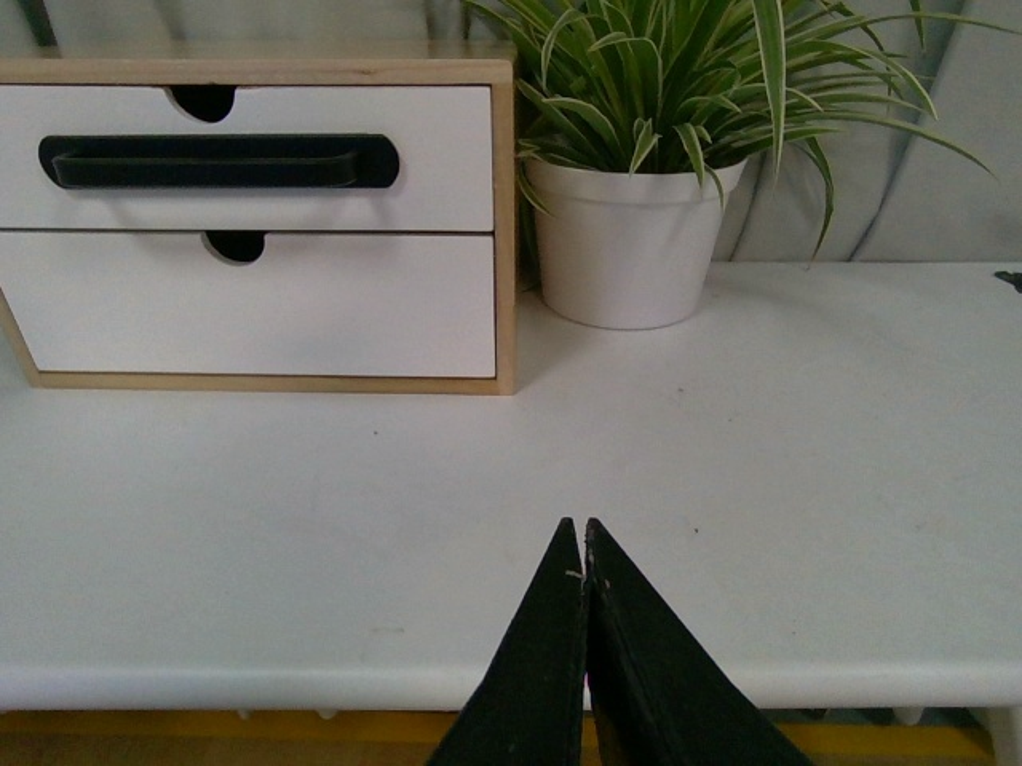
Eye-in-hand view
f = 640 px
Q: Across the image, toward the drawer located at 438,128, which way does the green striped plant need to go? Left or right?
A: left
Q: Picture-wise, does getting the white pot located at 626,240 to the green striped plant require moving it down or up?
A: up
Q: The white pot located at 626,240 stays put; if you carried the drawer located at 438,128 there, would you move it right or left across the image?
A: right
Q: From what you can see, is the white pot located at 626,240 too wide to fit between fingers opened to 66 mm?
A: yes
